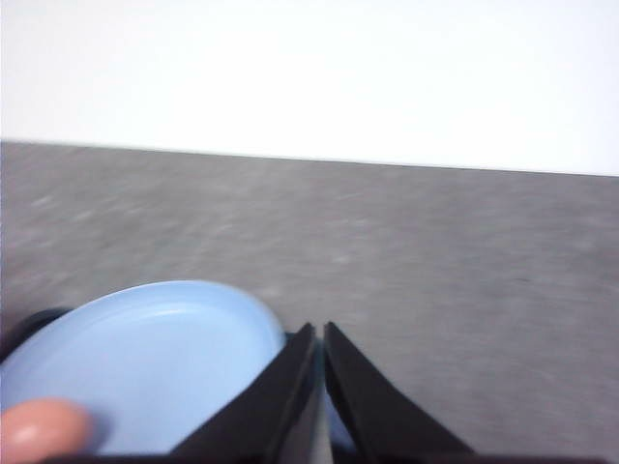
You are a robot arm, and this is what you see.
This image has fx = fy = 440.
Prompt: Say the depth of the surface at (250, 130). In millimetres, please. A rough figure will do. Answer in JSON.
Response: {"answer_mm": 697}

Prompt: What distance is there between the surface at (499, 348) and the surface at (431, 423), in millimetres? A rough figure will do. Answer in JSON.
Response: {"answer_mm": 331}

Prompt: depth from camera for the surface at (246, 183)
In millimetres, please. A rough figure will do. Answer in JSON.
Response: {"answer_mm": 633}

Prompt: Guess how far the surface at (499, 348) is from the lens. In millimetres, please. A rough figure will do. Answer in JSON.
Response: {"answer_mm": 370}

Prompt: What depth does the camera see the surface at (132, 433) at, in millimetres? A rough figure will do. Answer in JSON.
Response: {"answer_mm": 289}

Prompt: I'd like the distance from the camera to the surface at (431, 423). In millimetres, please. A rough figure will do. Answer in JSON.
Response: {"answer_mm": 74}

